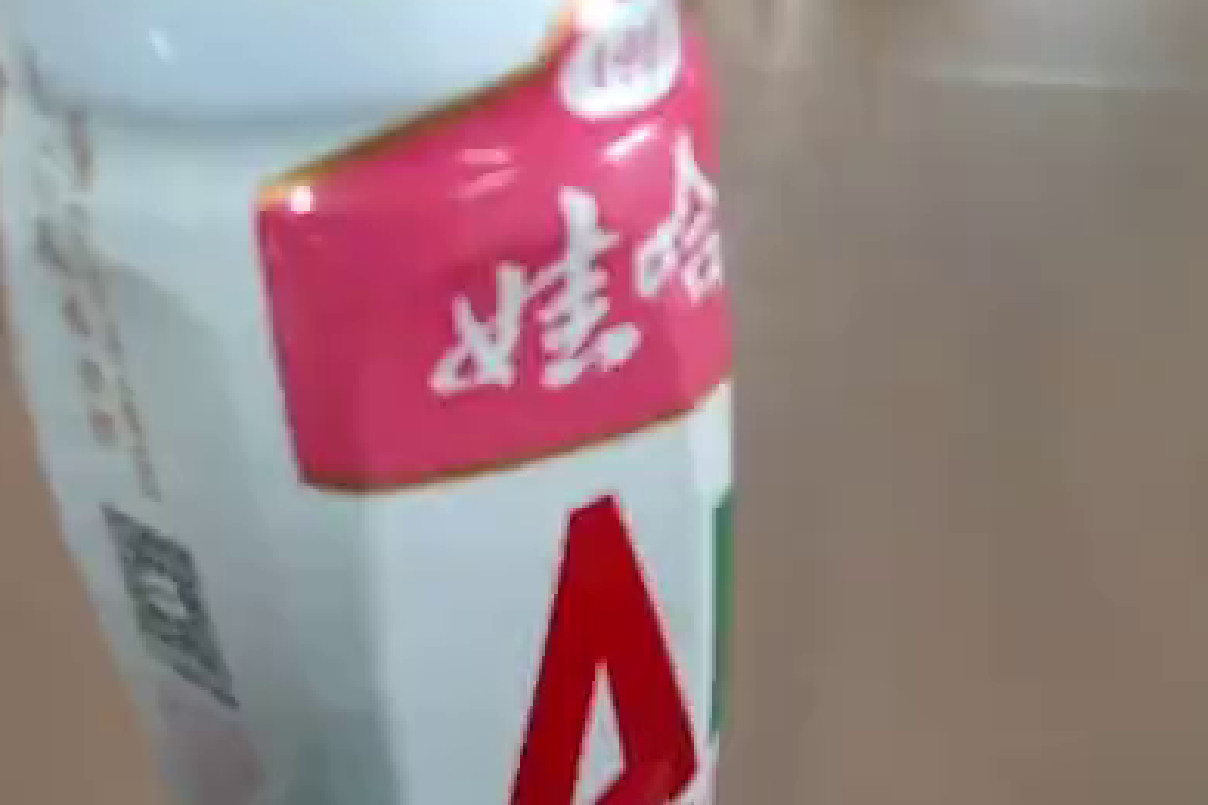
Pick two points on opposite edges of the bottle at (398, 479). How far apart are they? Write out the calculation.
Real span ~ 4.8 cm
Edge pixels: (53, 493), (728, 467)
Span in the image = sqrt((728 - 53)**2 + (493 - 467)**2) = 676 px
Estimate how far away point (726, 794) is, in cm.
22.1
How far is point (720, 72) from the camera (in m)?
0.50
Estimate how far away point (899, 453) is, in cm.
29.7
